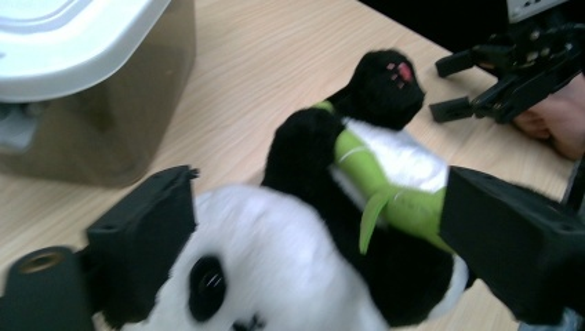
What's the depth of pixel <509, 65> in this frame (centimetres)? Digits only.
31.0
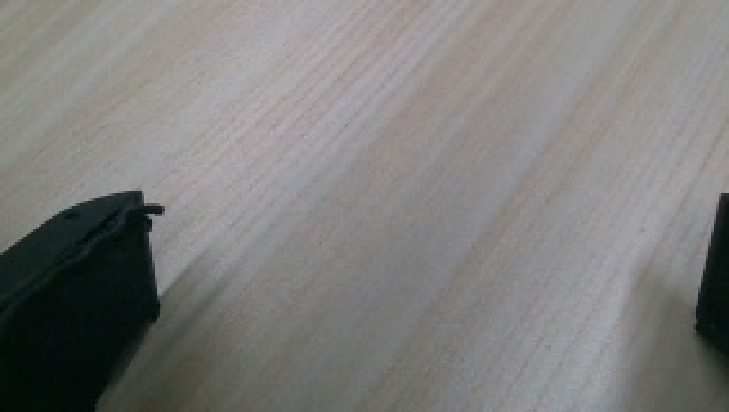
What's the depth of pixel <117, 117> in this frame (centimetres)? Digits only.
11.7
